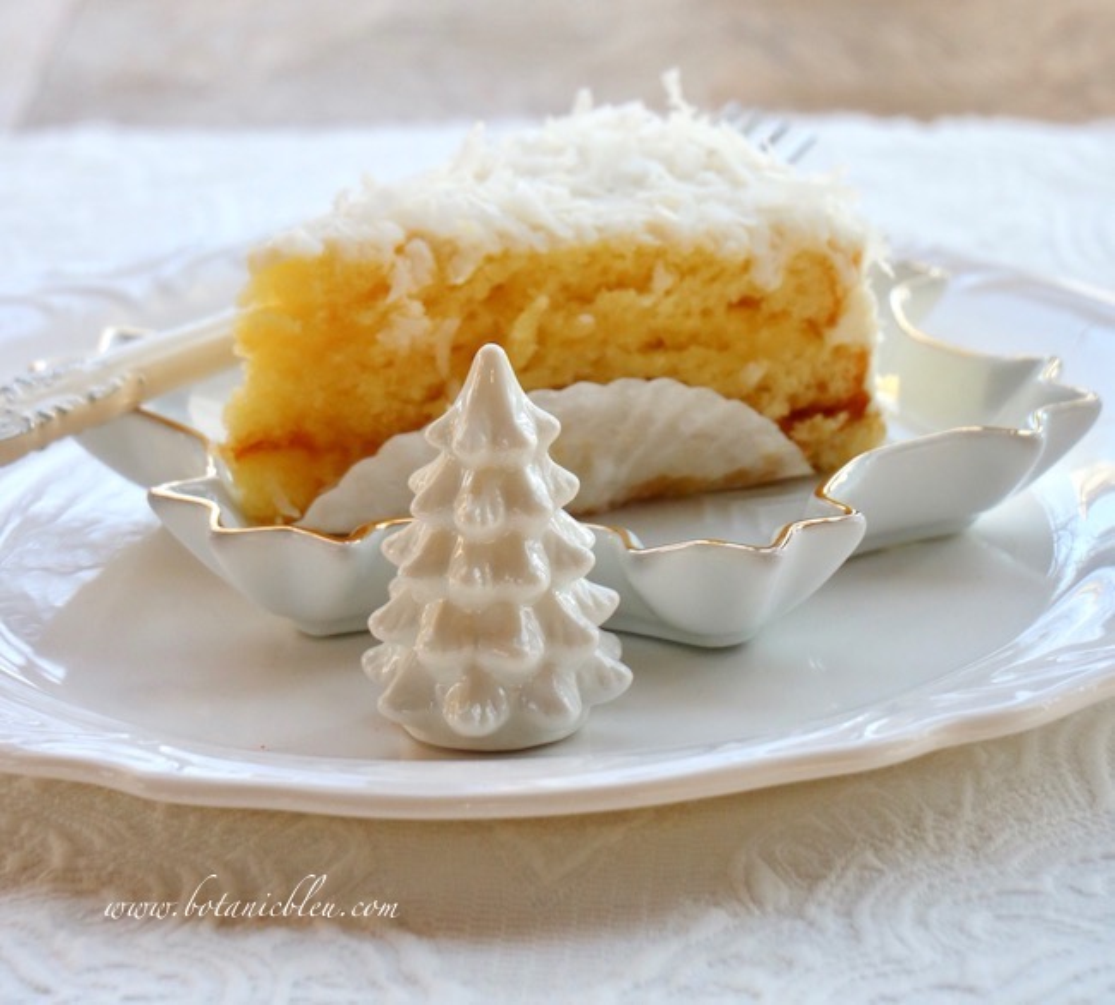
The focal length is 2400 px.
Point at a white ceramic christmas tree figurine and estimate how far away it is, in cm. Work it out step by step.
Location: (494, 585)
Opposite edges: (491, 345), (494, 746)
Span in pixels = √((494 - 491)² + (746 - 345)²) = 401 px
True span ≈ 6.4 cm
Depth = focal length · true span / span in pixels = 2400 · 6.4 / 401 = 38.3 cm
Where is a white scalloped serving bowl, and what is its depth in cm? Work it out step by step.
Location: (671, 541)
Opposite edges: (184, 541), (1090, 424)
Span in pixels = √((1090 - 184)² + (541 - 424)²) = 914 px
True span ≈ 16.5 cm
Depth = focal length · true span / span in pixels = 2400 · 16.5 / 914 = 43.3 cm
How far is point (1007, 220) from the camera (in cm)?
64.6
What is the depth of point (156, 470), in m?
0.463
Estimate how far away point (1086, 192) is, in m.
0.662
